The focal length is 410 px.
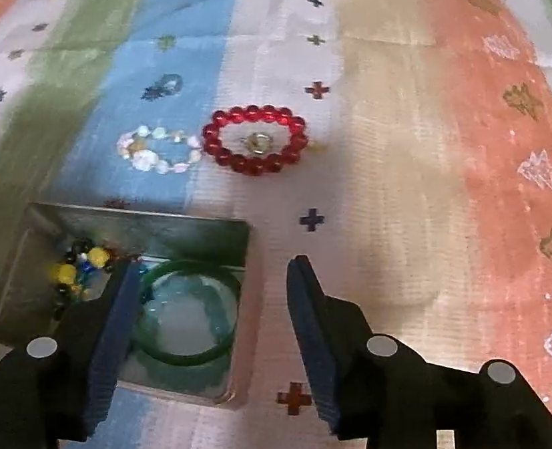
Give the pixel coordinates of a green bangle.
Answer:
[187,323]

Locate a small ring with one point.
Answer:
(169, 83)

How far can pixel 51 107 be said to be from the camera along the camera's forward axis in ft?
1.094

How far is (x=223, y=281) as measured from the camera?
0.256 metres

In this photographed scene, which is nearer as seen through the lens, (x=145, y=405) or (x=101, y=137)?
(x=145, y=405)

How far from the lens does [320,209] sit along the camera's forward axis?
0.275 metres

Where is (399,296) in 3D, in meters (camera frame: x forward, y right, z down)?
(0.246, 0.077, 0.045)

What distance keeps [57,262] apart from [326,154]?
20.3cm

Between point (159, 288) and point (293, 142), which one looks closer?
point (159, 288)

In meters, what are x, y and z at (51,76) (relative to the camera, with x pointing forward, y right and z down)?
(0.351, -0.226, -0.147)

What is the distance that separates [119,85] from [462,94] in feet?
0.998

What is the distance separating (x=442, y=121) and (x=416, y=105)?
0.025 m

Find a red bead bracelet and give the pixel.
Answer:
(257, 139)

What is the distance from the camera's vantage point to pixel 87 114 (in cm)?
32.7

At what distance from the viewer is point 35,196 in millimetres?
290

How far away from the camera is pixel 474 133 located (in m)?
0.296

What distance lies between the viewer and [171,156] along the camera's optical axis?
0.303 meters

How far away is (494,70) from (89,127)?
14.50 inches

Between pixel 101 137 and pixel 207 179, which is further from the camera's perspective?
pixel 101 137

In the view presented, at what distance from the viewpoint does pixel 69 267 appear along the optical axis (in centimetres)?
25.5

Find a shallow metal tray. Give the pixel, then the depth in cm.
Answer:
[154,228], 22.4 cm

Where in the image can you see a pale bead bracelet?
[157,151]
